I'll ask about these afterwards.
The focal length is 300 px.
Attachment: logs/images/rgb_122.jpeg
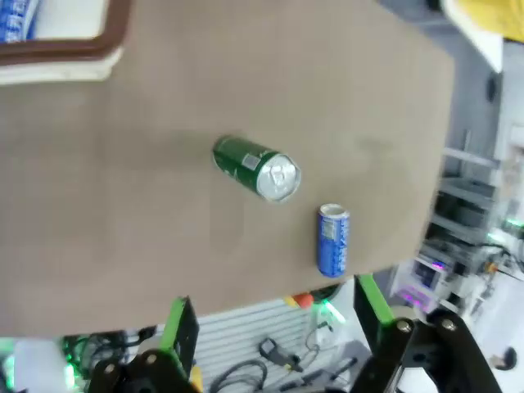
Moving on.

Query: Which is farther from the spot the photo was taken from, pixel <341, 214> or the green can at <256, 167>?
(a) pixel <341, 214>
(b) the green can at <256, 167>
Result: (a)
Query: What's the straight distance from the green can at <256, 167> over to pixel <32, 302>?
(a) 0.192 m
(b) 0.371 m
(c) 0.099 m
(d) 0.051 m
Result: (b)
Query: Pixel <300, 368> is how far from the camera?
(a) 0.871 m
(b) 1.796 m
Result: (a)
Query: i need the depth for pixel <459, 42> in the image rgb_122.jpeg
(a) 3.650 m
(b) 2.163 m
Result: (b)
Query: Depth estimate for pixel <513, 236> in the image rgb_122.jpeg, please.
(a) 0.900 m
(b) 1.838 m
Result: (b)
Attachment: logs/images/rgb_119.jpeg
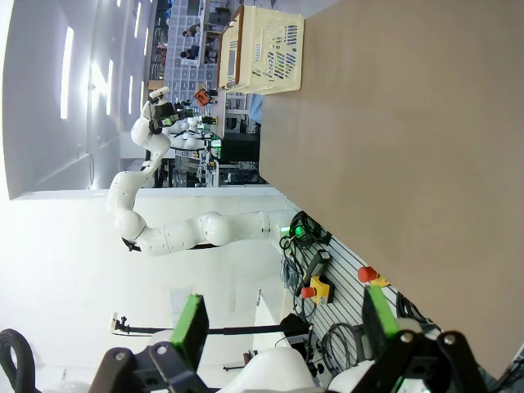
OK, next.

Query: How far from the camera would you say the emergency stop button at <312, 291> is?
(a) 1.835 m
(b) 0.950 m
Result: (b)
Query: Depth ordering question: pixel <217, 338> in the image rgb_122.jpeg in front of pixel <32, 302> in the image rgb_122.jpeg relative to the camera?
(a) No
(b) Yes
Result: (a)
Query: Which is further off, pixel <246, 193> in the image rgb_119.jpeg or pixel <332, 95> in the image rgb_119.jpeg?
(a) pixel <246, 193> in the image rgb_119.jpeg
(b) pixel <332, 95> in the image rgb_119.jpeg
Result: (a)
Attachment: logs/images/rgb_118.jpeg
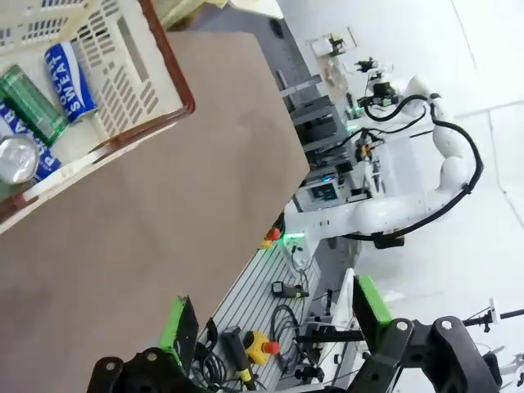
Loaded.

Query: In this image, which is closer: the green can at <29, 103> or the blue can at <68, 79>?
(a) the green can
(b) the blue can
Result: (a)
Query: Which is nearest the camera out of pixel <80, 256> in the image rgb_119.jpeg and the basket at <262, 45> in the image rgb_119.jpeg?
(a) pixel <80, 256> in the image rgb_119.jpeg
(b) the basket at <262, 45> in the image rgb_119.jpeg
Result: (b)
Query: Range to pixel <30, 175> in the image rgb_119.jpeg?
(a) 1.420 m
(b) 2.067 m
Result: (b)
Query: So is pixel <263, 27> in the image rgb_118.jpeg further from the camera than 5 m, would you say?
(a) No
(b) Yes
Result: (a)
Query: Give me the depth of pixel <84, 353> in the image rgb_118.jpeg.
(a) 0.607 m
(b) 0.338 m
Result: (b)
